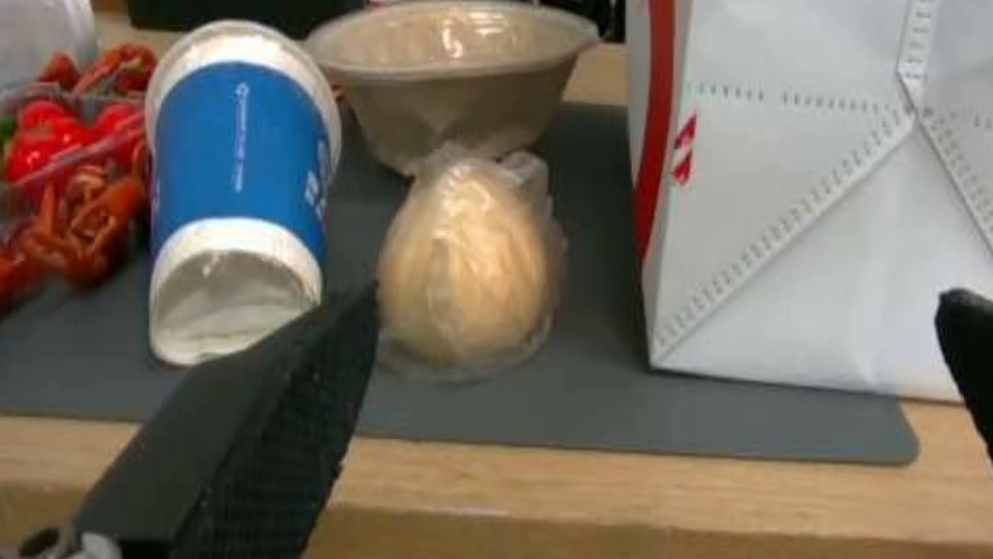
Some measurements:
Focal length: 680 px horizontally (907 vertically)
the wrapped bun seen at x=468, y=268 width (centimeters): 8.4
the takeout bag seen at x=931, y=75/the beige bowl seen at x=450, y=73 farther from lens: beige bowl
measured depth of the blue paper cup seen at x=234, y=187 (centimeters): 29.1
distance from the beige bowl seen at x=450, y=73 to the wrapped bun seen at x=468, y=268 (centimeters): 15.7
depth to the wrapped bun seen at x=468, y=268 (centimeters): 28.3
